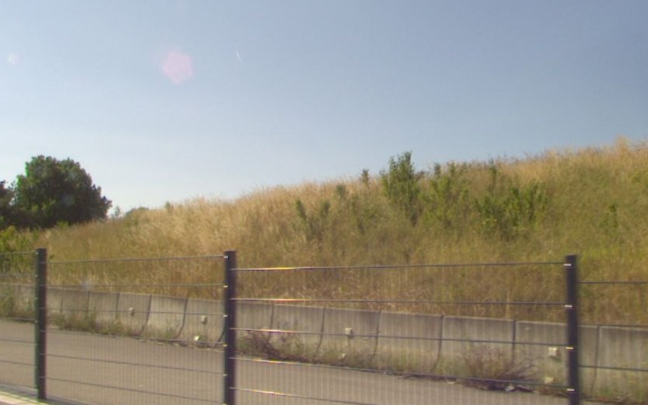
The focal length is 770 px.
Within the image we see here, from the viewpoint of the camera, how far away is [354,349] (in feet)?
34.0

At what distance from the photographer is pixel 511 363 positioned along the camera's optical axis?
8.96 m

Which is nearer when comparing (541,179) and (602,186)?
(602,186)

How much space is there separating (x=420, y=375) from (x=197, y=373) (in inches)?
110

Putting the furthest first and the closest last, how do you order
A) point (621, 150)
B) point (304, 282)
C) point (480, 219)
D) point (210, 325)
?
point (621, 150)
point (480, 219)
point (304, 282)
point (210, 325)

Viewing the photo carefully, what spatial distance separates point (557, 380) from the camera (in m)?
8.53

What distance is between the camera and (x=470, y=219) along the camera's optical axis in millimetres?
17469

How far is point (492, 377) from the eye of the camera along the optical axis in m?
8.78

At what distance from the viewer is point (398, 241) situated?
18.1 meters

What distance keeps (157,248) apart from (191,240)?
3.64ft

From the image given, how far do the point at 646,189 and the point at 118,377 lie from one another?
1282 cm

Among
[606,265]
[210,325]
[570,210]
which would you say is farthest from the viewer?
[570,210]

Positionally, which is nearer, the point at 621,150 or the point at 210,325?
the point at 210,325

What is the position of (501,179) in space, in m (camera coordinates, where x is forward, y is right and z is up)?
(19.48, 4.50, 0.54)

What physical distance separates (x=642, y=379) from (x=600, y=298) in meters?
4.83

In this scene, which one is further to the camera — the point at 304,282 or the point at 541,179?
the point at 541,179

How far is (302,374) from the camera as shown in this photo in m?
9.63

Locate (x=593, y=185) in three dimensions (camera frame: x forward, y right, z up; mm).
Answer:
(18191, 6391, 373)

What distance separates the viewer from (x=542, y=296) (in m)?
12.9

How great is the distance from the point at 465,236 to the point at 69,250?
605 inches

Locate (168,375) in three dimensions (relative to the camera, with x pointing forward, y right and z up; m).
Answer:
(9.13, -1.87, -2.00)

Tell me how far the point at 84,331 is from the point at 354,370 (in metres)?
6.43

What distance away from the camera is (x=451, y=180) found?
19.8 m
